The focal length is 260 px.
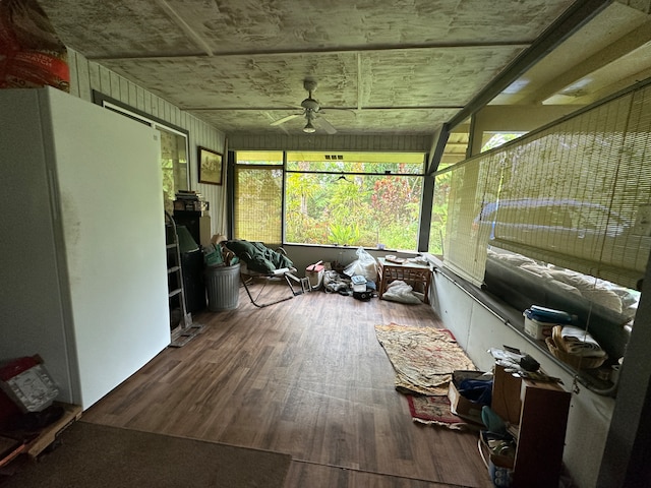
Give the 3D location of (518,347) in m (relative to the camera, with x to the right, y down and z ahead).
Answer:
(1.34, 0.72, 1.81)

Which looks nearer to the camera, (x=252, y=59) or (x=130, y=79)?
(x=252, y=59)

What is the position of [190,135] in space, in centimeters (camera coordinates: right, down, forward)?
(-195, -157, 376)

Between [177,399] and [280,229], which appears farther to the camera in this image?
[280,229]

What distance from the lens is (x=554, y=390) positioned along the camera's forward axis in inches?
49.9

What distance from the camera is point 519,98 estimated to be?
229 cm

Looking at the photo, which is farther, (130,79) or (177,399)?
(130,79)

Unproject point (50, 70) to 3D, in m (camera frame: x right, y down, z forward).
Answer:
(-1.55, -0.98, 1.46)

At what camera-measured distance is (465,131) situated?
3443 millimetres

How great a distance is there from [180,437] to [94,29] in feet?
9.30

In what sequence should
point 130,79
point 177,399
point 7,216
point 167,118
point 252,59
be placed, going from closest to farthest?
point 7,216 → point 177,399 → point 252,59 → point 130,79 → point 167,118

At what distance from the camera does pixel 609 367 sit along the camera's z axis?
50.8 inches

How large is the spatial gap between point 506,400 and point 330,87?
3.02 metres

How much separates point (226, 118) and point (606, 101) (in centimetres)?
402

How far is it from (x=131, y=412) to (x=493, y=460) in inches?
86.2

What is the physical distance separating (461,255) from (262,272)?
2.47 meters

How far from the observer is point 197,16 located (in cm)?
170

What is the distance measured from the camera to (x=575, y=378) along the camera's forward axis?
1.32 metres

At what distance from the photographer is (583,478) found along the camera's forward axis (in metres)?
1.25

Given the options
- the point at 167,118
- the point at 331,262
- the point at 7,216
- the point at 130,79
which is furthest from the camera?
the point at 331,262

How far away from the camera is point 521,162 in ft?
6.28

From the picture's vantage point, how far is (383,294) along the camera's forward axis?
4035 mm

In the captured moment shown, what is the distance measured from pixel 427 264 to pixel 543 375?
110 inches
